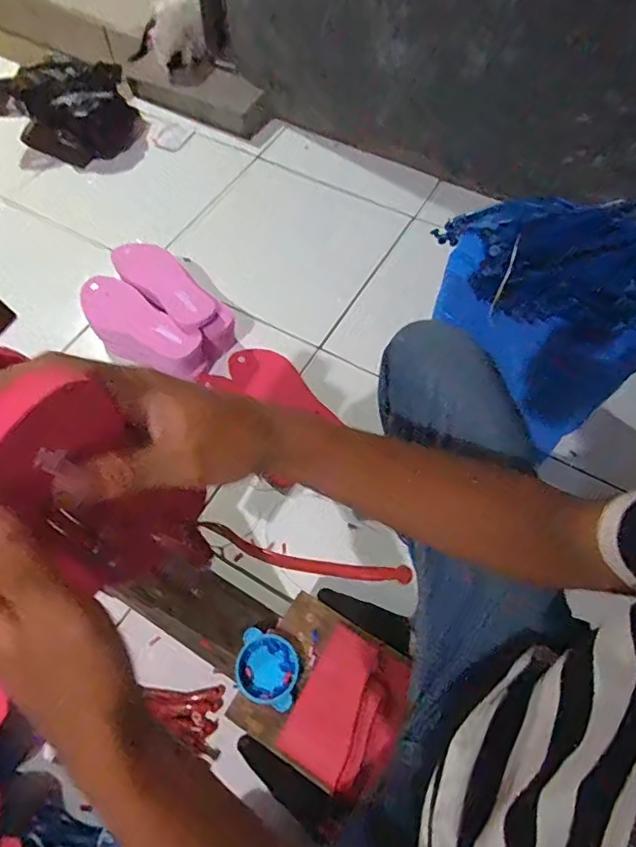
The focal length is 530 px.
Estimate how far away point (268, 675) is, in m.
0.620
